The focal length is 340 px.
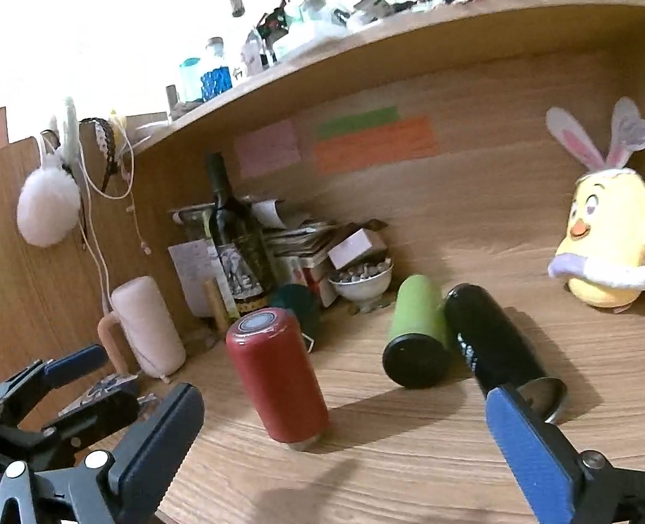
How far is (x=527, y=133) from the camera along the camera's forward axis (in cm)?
41.0

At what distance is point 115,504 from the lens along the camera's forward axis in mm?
53

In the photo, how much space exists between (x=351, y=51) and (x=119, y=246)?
470mm

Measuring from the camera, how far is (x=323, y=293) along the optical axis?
0.558 m

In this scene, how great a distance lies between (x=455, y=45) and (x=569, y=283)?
327mm

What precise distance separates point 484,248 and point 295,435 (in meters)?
0.416

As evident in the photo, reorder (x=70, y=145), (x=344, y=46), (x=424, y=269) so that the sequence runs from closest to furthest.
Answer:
1. (x=344, y=46)
2. (x=70, y=145)
3. (x=424, y=269)

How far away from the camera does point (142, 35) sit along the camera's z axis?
0.552m

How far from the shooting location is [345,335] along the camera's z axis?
1.558ft

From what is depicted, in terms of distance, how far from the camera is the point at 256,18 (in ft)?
1.501

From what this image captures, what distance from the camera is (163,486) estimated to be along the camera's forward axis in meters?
0.071

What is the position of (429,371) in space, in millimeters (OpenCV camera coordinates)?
(107, 108, 311)

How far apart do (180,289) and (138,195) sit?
20.0cm

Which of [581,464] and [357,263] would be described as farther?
[357,263]

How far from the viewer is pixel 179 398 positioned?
96mm

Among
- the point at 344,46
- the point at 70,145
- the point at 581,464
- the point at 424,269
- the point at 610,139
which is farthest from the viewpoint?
the point at 424,269

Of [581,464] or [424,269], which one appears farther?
[424,269]

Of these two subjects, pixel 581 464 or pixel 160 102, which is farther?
pixel 160 102

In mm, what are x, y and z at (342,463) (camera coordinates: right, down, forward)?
(15, 172, 253)

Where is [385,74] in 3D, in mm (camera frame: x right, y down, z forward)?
(85, -268, 420)

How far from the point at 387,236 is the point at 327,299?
0.152 metres

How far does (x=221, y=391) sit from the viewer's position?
41.2 cm

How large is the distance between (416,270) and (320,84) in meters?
0.350
